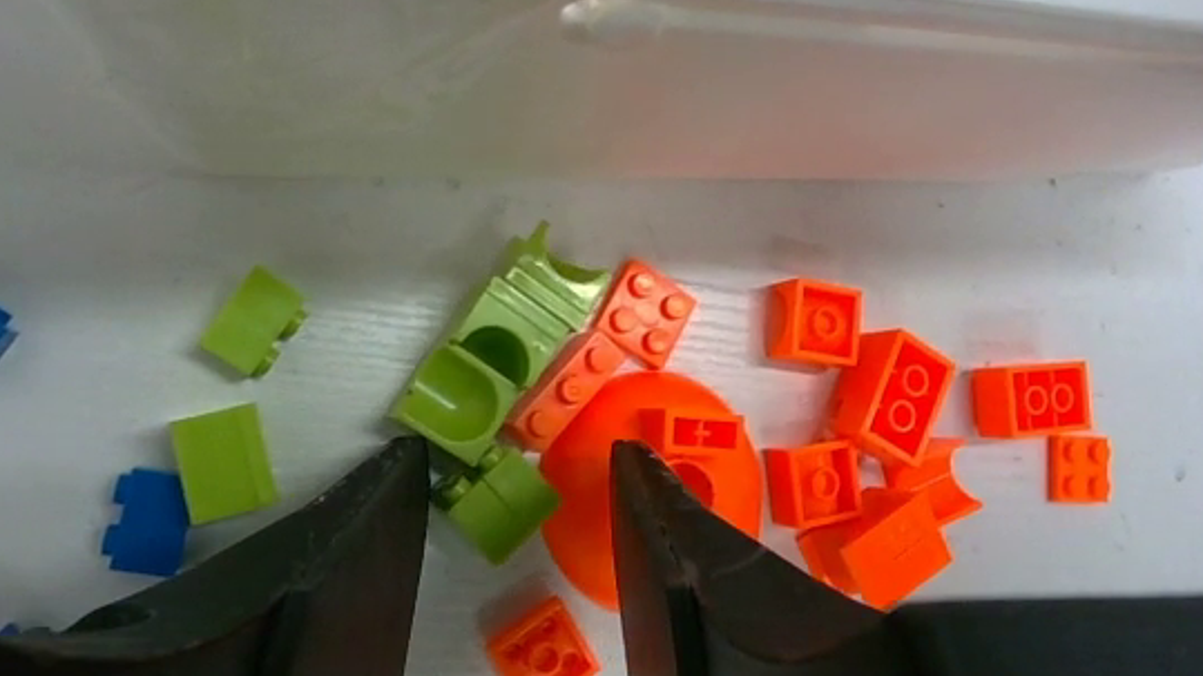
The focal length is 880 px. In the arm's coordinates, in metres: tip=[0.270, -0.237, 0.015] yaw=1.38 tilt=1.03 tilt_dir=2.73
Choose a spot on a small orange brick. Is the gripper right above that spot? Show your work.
Small orange brick: at (543, 654)
Spot straight below the gripper: (526, 457)
Offset right in the picture ~ 0.006 m
Offset up in the picture ~ -0.036 m
Picture right, in the arm's axes = (cos(yaw), sin(yaw)) = (cos(1.38), sin(1.38)) = (0.190, 0.982)
Picture up, in the arm's axes = (-sin(yaw), cos(yaw)) = (-0.982, 0.190)
Move = offset right * picture right + offset up * picture up = 0.006 * (0.190, 0.982) + (-0.036) * (-0.982, 0.190) = (0.036, -0.001) m
Goal = tip + move = (0.270, -0.237) + (0.036, -0.001) = (0.306, -0.238) m
Distance to move = sqrt(0.036**2 + (-0.001)**2) = 0.036 m
Lined up (within 0.02 m)? 0.036 >= 0.02, so no
